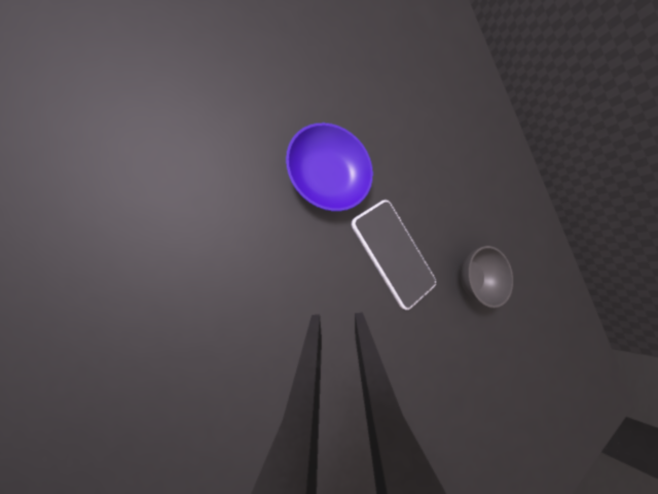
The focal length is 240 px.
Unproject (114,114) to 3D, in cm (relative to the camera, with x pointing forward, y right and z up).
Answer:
(27.7, -24.8, 15.3)

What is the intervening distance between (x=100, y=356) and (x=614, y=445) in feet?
7.188

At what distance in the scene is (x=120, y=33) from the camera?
0.291 metres

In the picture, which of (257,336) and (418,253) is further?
(418,253)

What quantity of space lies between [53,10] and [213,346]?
0.421 meters

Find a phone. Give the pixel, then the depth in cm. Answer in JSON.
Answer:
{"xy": [394, 253], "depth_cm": 36.7}

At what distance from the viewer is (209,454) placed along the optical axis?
0.862 ft

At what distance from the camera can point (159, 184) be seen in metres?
0.283

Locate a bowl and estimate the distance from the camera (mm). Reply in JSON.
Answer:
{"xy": [329, 167], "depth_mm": 356}

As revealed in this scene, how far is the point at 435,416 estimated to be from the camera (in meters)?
0.361

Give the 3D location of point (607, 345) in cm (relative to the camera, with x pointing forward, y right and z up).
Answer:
(52.5, 60.8, -21.5)

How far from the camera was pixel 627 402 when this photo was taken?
521mm

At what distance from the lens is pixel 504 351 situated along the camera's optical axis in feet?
1.393

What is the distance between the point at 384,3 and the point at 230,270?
1.798 feet

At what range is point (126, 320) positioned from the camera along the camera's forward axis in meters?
0.255

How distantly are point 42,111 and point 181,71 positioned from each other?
5.93 inches

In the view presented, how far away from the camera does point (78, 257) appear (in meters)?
0.249

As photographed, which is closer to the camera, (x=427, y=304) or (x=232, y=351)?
(x=232, y=351)

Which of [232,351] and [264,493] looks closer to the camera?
[264,493]
